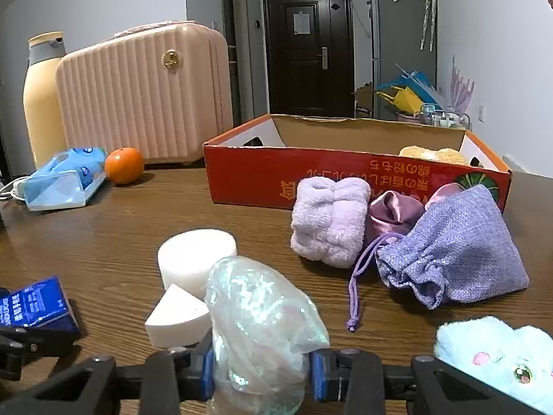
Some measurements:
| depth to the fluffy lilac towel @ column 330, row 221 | 24.1 cm |
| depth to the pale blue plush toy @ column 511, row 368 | 12.3 cm |
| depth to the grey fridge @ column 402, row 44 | 231.4 cm |
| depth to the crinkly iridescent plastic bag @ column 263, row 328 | 10.8 cm |
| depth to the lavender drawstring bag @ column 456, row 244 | 20.4 cm |
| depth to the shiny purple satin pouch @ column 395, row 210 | 23.9 cm |
